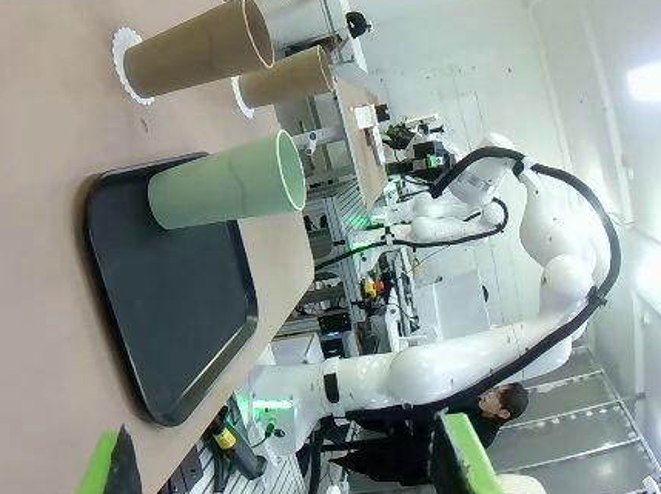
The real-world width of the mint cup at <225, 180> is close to 7.0 cm.
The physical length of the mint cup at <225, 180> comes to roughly 17.1 cm.
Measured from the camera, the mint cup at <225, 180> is 56.1 cm away.
